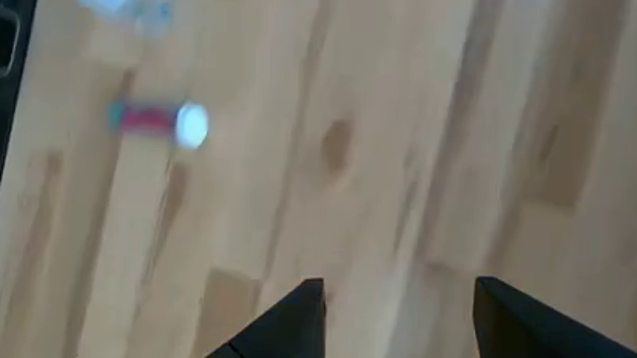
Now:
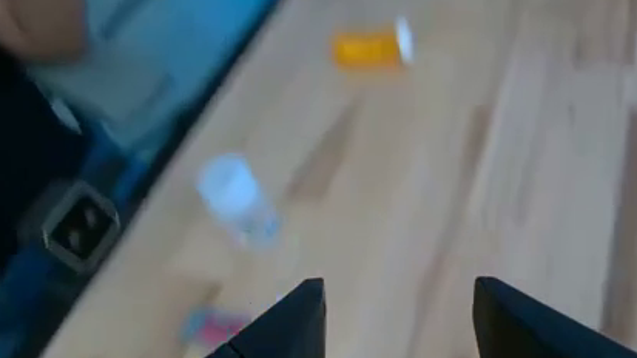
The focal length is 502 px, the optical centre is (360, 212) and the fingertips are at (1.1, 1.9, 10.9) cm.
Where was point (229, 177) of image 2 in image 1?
out of view
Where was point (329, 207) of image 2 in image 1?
out of view
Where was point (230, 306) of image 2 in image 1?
[145, 90]
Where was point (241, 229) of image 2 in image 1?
[133, 17]
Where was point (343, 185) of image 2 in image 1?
out of view
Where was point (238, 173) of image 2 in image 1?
out of view
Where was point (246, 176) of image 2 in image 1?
out of view
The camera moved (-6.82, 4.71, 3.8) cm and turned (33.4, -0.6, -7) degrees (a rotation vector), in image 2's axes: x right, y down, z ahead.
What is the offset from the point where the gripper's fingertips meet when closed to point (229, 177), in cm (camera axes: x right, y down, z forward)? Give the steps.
Same point in image 1: out of view, so can't triangulate
Depth by eye ≈ 28.8 cm
Right of the camera = (x − centre x) × depth / focal length = (229 − 360) × 28.8 / 502 = -7.5 cm
Down from the camera = (y − centre y) × depth / focal length = (177 − 212) × 28.8 / 502 = -2.0 cm
From the fingertips = (right, down, depth) − fingertips = (-7.5, -2.0, 28.8) − (1.1, 1.9, 10.9) = (-8.6, -3.9, 17.9) cm
If I closed now, would that point be between the fingertips? no
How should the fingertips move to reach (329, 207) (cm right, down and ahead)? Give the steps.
Same point in image 1: out of view, so can't triangulate
Depth by eye ≈ 33.9 cm
Right of the camera = (x − centre x) × depth / focal length = (329 − 360) × 33.9 / 502 = -2.1 cm
Down from the camera = (y − centre y) × depth / focal length = (207 − 212) × 33.9 / 502 = -0.3 cm
From the fingertips = (right, down, depth) − fingertips = (-2.1, -0.3, 33.9) − (1.1, 1.9, 10.9) = (-3.2, -2.2, 23.0) cm
If I closed now, would that point be between the fingertips? no
